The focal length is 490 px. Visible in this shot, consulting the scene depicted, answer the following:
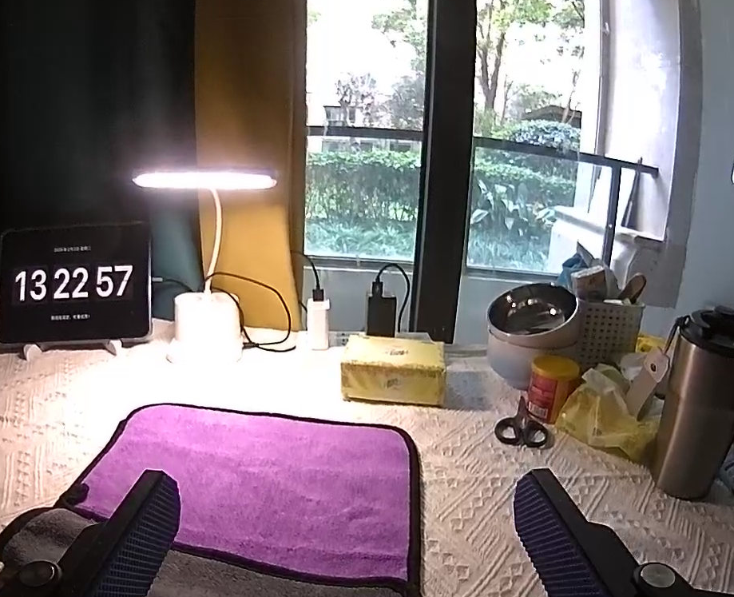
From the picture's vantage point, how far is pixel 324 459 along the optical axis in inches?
17.24

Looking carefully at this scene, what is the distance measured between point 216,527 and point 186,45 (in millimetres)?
586

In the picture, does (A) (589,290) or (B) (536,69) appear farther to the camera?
(B) (536,69)

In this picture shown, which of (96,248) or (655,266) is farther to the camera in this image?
(655,266)

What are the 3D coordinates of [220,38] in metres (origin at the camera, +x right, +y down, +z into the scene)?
(-0.184, -0.340, 0.556)

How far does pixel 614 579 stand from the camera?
70mm

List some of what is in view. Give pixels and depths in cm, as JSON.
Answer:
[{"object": "towel", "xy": [266, 487], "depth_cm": 39.1}, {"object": "steel tumbler", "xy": [701, 411], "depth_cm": 35.1}]

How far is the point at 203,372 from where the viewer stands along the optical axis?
61.0 cm

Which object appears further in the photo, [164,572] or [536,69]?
[536,69]

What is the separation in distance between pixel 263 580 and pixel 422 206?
664mm

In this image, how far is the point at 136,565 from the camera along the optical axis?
8.3cm

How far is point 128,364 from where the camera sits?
60.0 cm

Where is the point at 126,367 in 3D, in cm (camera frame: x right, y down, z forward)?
(-31.8, 8.7, 59.4)

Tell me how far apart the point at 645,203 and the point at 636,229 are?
0.480 feet

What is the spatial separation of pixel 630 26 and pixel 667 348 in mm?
2544

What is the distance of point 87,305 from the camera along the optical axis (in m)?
0.64

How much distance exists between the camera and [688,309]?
2.11 m

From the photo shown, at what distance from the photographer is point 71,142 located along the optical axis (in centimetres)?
63.2
